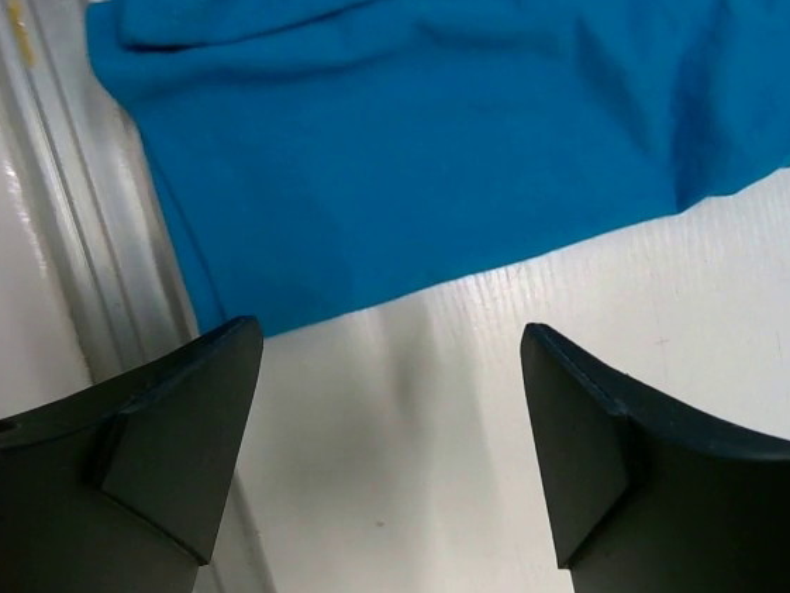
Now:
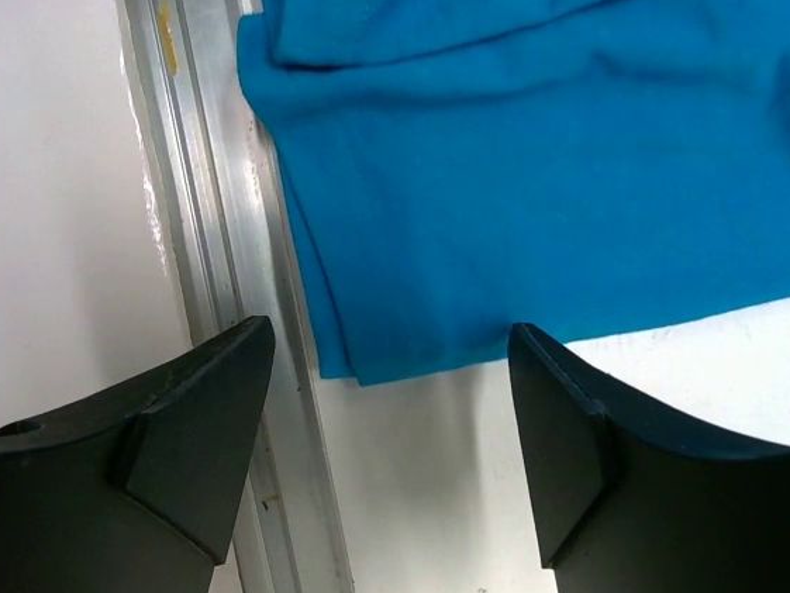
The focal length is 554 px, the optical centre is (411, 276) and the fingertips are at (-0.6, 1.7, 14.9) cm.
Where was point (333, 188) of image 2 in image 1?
[197, 162]
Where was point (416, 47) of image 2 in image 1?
[257, 25]
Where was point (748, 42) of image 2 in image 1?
[548, 11]
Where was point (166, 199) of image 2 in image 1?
[33, 186]
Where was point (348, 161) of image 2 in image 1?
[208, 135]
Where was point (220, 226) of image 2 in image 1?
[93, 210]
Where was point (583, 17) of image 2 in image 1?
out of view
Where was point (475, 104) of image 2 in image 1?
[320, 76]
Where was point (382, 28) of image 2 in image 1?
[223, 9]
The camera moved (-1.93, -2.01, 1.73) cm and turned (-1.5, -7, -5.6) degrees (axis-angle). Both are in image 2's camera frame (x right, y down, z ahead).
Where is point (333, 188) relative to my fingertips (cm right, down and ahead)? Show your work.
In image 1: (197, 162)
Lens distortion: small
Without the rotation = (197, 162) rotated by (1.5, 7, 5.6) degrees = (283, 135)
Disparity in y = 135 - 188 = -53 px
Pixels from centre = 135 - 276 = -141 px
Depth = (focal length × move down - pixels from centre × move ahead) / disparity = (554 × (-2.01) - (-141) × 1.73) / (-53) = (-1113.54 - (-243.93)) / (-53) = -869.61 / (-53) = 16.4 cm
Right of the camera = (x - centre x) × depth / focal length = (333 - 411) × 16.4 / 554 = -2.3 cm
Down from the camera = (y - centre y) × depth / focal length = (188 - 276) × 16.4 / 554 = -2.6 cm
Offset = (right, down, depth) - fingertips = (-2.3, -2.6, 16.4) - (-0.6, 1.7, 14.9) = (-1.7, -4.3, 1.5) cm
Would the fingertips close on that exact spot? no
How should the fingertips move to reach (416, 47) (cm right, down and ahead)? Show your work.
In image 1: (257, 25)
Lens distortion: small
Without the rotation = (257, 25) rotated by (1.5, 7, 5.6) degrees = (352, 3)
Disparity in x = 352 - 416 = -64 px
Pixels from centre = 352 - 411 = -59 px
Depth = (focal length × move right - pixels from centre × move ahead) / disparity = (554 × (-1.93) - (-59) × 1.73) / (-64) = (-1069.22 - (-102.07)) / (-64) = -967.15 / (-64) = 15.1 cm
Right of the camera = (x - centre x) × depth / focal length = (416 - 411) × 15.1 / 554 = 0.1 cm
Down from the camera = (y - centre y) × depth / focal length = (47 - 276) × 15.1 / 554 = -6.2 cm
Offset = (right, down, depth) - fingertips = (0.1, -6.2, 15.1) - (-0.6, 1.7, 14.9) = (0.7, -7.9, 0.2) cm
Would the fingertips close on that exact spot? no
